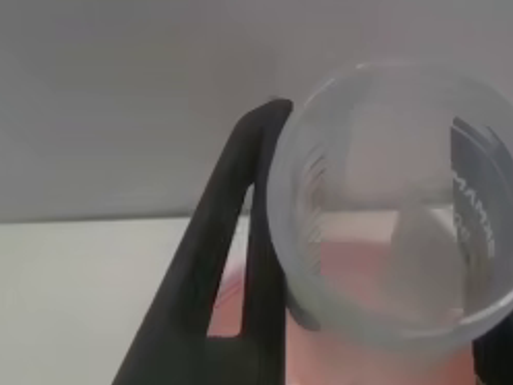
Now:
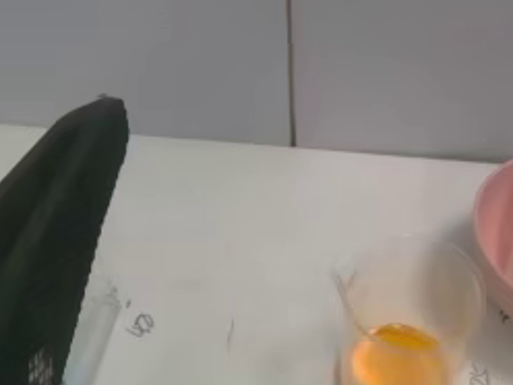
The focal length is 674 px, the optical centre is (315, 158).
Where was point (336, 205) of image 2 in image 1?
[9, 328]
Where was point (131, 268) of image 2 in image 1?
out of view
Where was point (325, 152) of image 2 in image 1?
[5, 228]
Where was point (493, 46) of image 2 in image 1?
[196, 73]
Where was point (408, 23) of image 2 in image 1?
[39, 54]
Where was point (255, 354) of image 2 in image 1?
out of view
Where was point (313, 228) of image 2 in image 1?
out of view
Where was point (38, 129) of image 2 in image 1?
out of view
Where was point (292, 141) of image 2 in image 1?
out of view
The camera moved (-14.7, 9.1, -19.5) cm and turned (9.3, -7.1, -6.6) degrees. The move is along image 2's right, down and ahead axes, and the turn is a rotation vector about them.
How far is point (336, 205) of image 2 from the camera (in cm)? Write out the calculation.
In image 1: (9, 328)
Lens distortion: small
Corrected for the turn = (9, 328) rotated by (-9.3, 7.1, 6.6) degrees = (69, 406)
Parallax in x = 69 − 336 = -267 px
Pixels from centre = 69 − 315 = -246 px
Depth = (focal length × move right − pixels from centre × move ahead) ÷ parallax = (674 × (-14.7) − (-246) × (-19.5)) ÷ (-267) = (-9907.8 − 4797) ÷ (-267) = -14704.8 ÷ (-267) = 55.1 cm
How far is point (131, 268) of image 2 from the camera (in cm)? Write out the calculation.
In image 1: out of view, so can't triangulate
Estimated depth ≈ 50.2 cm
